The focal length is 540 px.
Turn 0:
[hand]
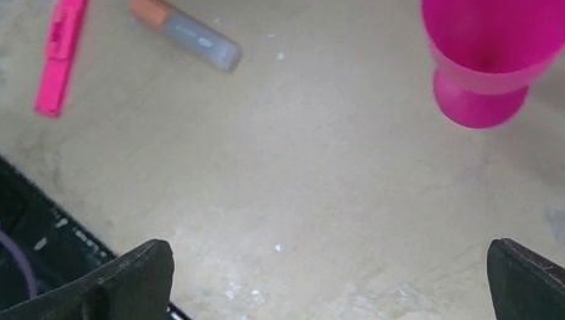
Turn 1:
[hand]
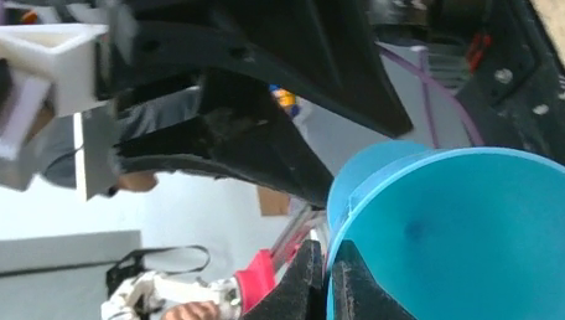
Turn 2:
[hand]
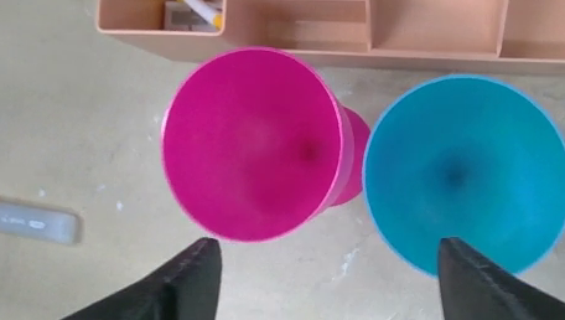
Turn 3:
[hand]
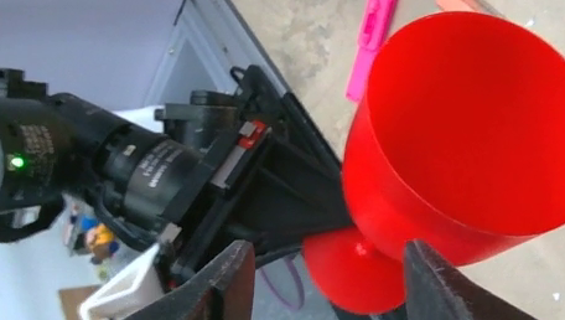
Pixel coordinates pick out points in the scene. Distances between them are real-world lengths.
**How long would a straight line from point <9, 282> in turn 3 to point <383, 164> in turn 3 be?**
approximately 303.2 cm

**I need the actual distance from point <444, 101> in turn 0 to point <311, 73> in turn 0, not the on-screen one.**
approximately 11.6 cm

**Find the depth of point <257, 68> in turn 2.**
approximately 25.7 cm

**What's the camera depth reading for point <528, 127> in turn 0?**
approximately 40.7 cm

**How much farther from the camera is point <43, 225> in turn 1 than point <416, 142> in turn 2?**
231.8 cm

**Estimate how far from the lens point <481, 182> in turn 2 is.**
approximately 30.6 cm

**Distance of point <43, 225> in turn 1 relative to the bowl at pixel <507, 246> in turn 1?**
approximately 272.3 cm

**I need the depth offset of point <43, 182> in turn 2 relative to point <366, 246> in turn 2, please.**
approximately 7.6 cm

